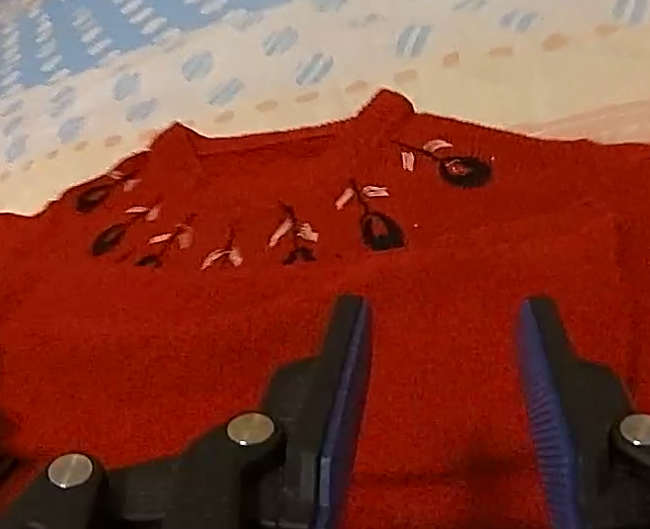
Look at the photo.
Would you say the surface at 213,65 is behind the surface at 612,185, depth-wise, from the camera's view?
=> Yes
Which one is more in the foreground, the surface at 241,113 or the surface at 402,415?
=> surface at 402,415
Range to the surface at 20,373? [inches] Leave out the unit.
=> 11.6
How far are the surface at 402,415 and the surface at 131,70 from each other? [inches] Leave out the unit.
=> 16.6
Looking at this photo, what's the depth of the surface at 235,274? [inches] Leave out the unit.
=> 11.4
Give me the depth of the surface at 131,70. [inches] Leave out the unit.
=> 19.8
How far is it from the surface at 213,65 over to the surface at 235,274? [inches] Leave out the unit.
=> 9.0
